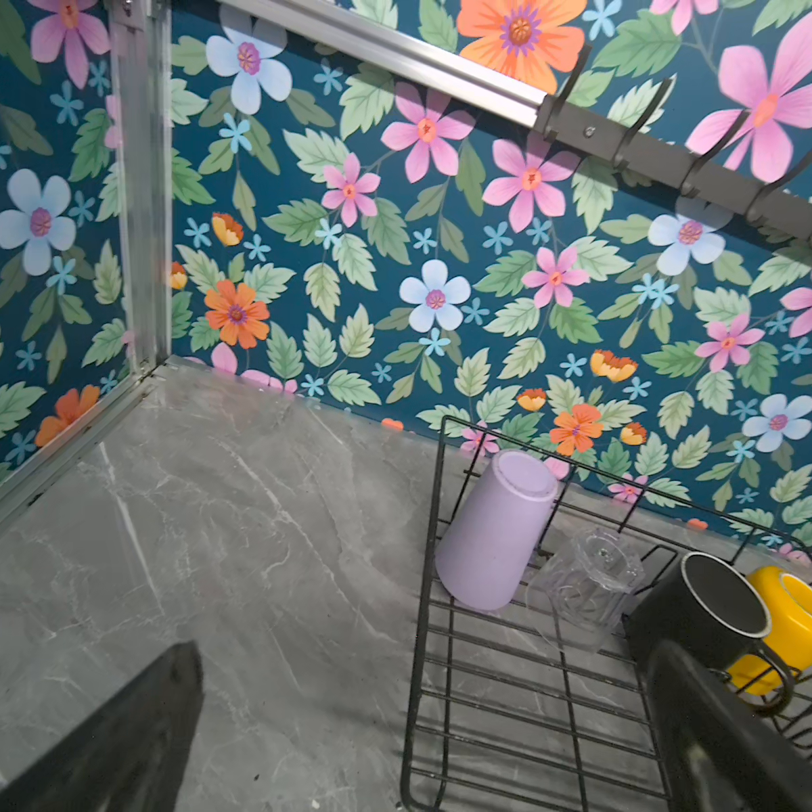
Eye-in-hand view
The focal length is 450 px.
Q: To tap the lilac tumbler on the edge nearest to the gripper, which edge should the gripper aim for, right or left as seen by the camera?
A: left
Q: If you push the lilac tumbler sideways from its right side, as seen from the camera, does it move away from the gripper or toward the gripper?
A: toward the gripper
